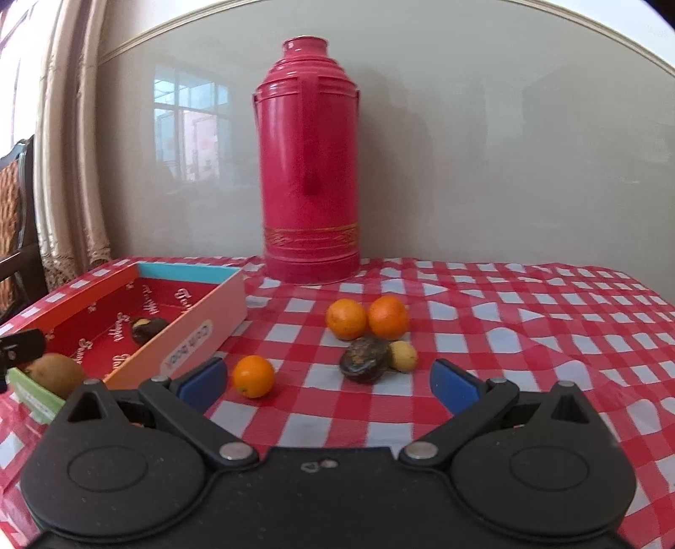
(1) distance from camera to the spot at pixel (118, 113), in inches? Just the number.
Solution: 19.6
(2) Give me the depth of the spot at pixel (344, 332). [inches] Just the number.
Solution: 10.5
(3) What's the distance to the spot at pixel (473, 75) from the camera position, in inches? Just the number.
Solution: 15.0
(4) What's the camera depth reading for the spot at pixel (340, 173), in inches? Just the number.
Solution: 14.4
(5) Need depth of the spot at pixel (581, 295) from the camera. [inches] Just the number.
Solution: 13.0
